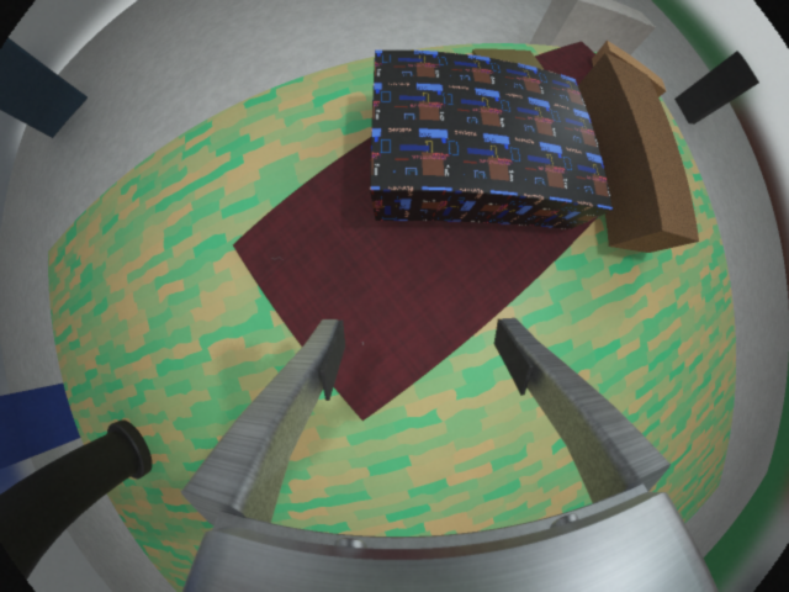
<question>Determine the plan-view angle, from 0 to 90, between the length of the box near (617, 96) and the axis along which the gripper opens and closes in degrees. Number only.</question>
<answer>88</answer>
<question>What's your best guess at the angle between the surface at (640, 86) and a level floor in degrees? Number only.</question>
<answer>0</answer>
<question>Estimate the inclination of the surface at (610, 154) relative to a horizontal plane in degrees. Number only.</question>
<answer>90</answer>
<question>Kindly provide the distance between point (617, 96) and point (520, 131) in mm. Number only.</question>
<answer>181</answer>
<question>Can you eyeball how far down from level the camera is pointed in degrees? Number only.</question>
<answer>88</answer>
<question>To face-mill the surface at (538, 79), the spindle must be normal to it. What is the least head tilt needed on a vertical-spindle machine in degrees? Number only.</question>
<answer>0</answer>
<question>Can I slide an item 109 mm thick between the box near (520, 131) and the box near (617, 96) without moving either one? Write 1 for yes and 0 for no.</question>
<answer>0</answer>
